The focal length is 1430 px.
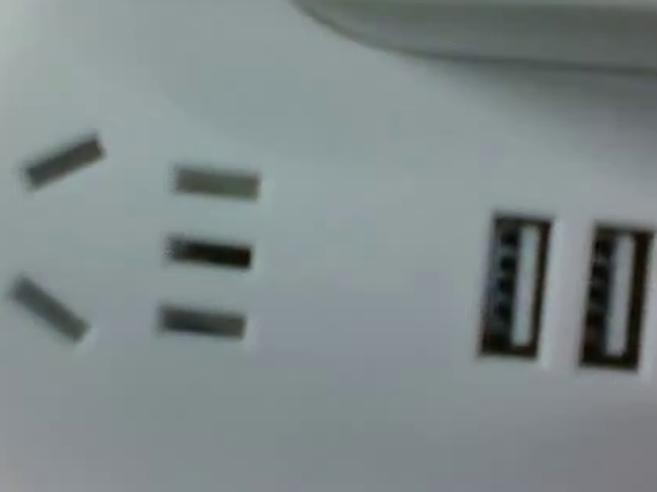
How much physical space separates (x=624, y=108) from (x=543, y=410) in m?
0.026

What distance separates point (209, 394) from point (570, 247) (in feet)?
0.107

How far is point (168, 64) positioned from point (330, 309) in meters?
0.025

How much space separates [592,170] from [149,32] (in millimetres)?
38

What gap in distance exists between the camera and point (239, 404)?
0.122 m

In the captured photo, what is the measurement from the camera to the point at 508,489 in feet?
0.401

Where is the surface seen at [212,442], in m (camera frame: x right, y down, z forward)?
(-0.010, 0.017, 0.123)

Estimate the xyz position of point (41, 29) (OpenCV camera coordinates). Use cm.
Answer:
(-2.4, -1.8, 12.0)

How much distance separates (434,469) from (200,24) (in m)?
0.042

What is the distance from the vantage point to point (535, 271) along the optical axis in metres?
0.120

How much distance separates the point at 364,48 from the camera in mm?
117

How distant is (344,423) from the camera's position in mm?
122

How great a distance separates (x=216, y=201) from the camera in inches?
4.73

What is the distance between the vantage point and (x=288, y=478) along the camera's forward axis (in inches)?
4.84

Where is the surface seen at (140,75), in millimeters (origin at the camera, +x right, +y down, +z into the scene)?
(-16, -14, 120)

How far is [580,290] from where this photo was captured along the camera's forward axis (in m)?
0.120

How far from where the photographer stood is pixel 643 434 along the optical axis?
0.121m
